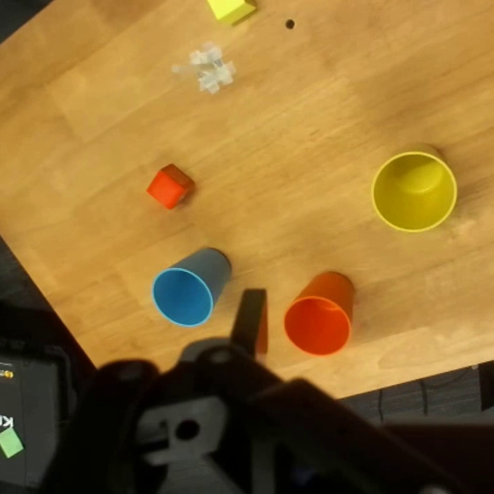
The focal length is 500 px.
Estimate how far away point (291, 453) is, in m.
0.087
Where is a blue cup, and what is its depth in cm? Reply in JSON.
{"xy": [185, 300], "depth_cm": 61.6}
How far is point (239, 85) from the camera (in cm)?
54.8
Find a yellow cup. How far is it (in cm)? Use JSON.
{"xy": [414, 191], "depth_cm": 54.4}
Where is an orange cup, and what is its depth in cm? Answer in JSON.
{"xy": [317, 331], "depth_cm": 59.2}
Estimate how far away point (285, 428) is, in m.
0.086
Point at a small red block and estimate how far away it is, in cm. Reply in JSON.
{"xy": [170, 186], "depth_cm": 58.5}
